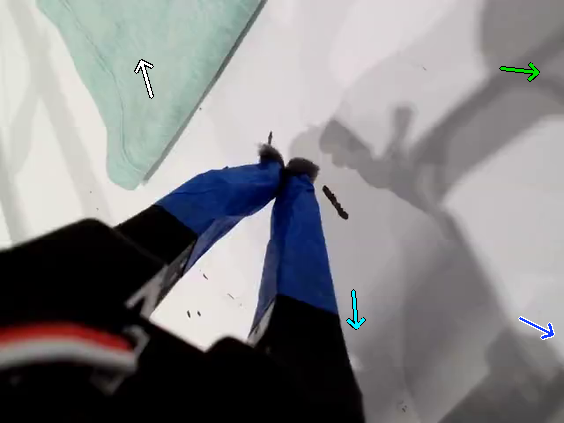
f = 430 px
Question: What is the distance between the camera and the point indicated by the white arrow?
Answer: 254 mm

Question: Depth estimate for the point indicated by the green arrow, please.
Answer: 138 mm

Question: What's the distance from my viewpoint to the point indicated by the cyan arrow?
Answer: 197 mm

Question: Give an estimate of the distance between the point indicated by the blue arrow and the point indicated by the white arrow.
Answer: 241 mm

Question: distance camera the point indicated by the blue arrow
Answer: 148 mm

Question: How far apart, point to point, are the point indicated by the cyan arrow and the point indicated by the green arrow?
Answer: 122 mm

